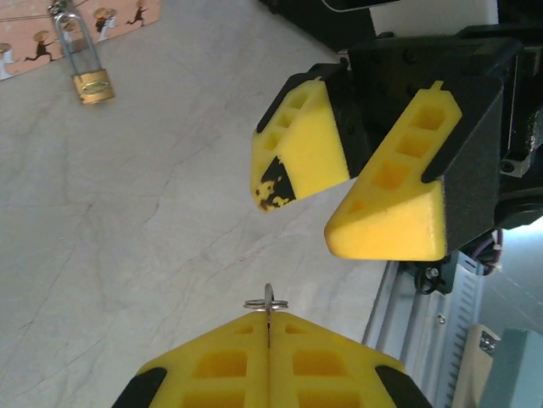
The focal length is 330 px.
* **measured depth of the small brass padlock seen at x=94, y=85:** 30 centimetres.
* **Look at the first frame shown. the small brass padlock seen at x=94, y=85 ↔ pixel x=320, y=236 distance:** 26 centimetres.
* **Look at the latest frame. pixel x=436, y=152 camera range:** 10 centimetres.
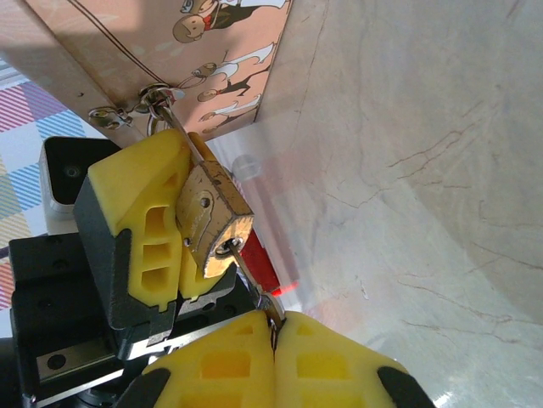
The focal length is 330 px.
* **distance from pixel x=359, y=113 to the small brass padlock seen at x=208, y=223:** 6 centimetres.
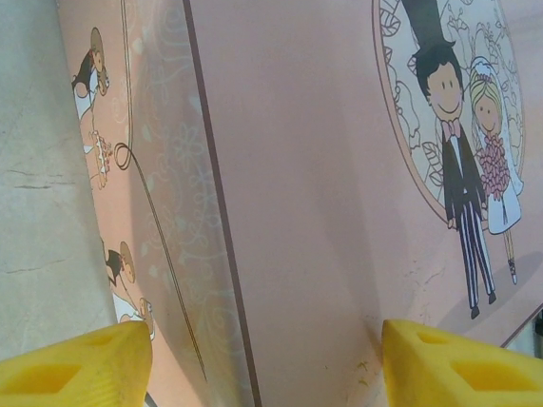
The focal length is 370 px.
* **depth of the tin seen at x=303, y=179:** 8 centimetres.
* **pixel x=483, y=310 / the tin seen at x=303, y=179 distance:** 9 centimetres.
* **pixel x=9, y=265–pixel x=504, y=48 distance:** 22 centimetres.
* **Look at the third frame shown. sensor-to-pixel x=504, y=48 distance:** 17 centimetres.
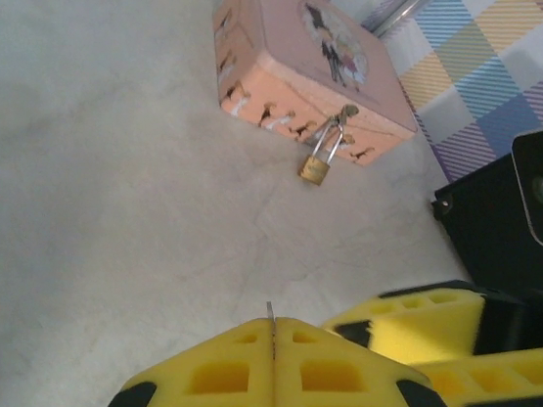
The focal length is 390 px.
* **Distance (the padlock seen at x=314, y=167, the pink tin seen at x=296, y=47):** 13 centimetres.
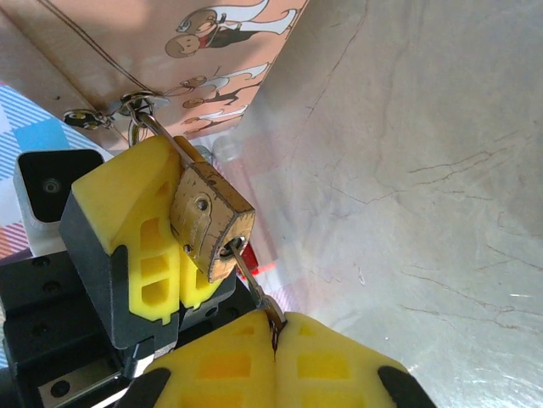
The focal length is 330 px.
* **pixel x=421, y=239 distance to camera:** 12 centimetres.
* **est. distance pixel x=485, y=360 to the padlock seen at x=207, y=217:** 10 centimetres.
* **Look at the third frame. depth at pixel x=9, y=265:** 12 centimetres.
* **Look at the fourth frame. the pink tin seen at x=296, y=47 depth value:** 39 centimetres.
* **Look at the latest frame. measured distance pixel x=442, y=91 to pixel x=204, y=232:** 8 centimetres.
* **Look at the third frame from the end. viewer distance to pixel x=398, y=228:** 10 centimetres.
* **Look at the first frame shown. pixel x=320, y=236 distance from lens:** 35 centimetres.
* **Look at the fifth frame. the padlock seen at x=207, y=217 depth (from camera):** 10 centimetres.
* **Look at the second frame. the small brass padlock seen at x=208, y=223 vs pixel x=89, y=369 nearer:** The small brass padlock seen at x=208, y=223.
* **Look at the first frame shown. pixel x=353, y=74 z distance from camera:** 16 centimetres.
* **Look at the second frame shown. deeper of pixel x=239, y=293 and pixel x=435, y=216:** Pixel x=239, y=293.
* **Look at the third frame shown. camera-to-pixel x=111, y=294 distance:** 13 centimetres.
